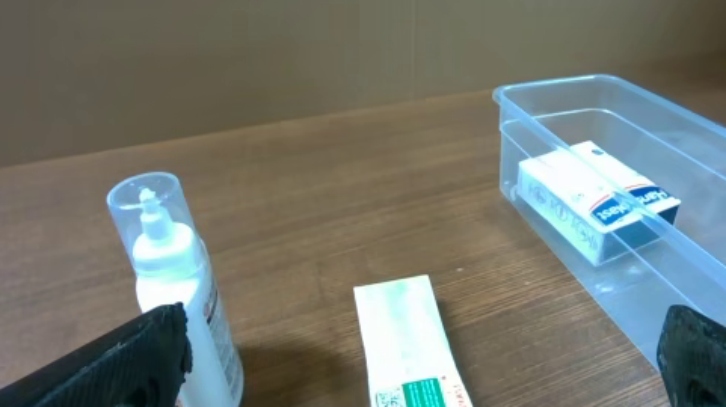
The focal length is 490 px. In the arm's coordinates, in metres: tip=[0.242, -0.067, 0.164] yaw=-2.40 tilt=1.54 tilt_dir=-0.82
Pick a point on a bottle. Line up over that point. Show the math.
Bottle: at (145, 199)
Going straight down, the gripper lands: below the image
Offset right in the image ≈ -0.121 m
Offset up in the image ≈ 0.107 m
Image right, in the arm's axes = (cos(yaw), sin(yaw)) = (cos(-2.40), sin(-2.40)) = (-0.737, -0.675)
Image up, in the arm's axes = (-sin(yaw), cos(yaw)) = (0.675, -0.737)
Move = offset right × image right + offset up × image up = -0.121 × (-0.737, -0.675) + 0.107 × (0.675, -0.737) = (0.161, 0.003) m
Target = tip + move = (0.242, -0.067) + (0.161, 0.003) = (0.403, -0.064) m
Length of the move = √(0.161² + 0.003²) = 0.161 m
Lined up already (within 0.02 m)? 0.161 ≥ 0.02, so no
